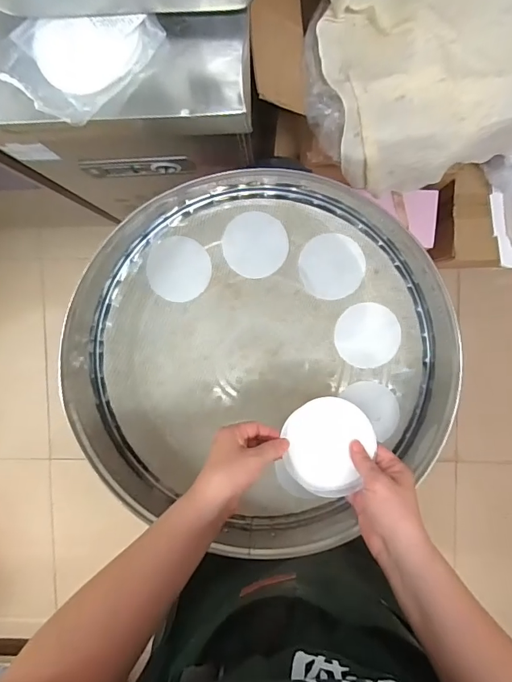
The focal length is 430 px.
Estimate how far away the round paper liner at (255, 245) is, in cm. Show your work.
Endpoints: (255, 211), (255, 279)
True size ≈ 10.1 cm
Size in the image = 279 − 211 = 68 px
Depth = focal length × true size / size in the image = 430 × 10.1 / 68 = 63.9 cm
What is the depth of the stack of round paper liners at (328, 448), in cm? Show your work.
Endpoints: (328, 396), (328, 498)
True size ≈ 11.5 cm
Size in the image = 498 − 396 = 102 px
Depth = focal length × true size / size in the image = 430 × 11.5 / 102 = 48.5 cm
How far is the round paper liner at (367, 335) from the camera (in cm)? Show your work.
Endpoints: (333, 335), (401, 335)
True size ≈ 10.1 cm
Size in the image = 401 − 333 = 68 px
Depth = focal length × true size / size in the image = 430 × 10.1 / 68 = 63.9 cm
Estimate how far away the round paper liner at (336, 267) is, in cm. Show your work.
Endpoints: (298, 267), (366, 267)
True size ≈ 9.9 cm
Size in the image = 366 − 298 = 68 px
Depth = focal length × true size / size in the image = 430 × 9.9 / 68 = 62.6 cm
